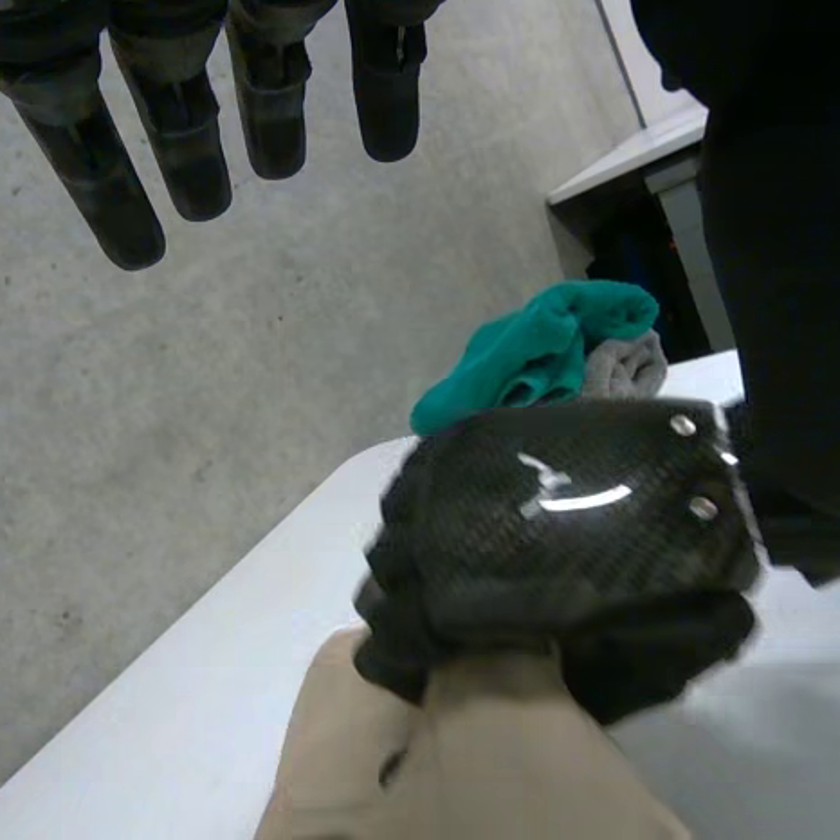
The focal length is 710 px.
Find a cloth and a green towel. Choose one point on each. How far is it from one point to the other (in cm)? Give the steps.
Cloth: pixel (626, 370), depth: about 63.6 cm
Green towel: pixel (525, 357), depth: about 58.1 cm
Gap across the image: about 10.0 cm
Depth gap = 63.6 - 58.1 = 5.5 cm
Straight-line distance = sqrt(gap across the image^2 + depth gap^2) = sqrt(10.0^2 + 5.5^2) = 11.4 cm
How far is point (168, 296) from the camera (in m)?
0.806
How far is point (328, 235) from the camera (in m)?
1.049
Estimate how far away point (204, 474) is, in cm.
79.2
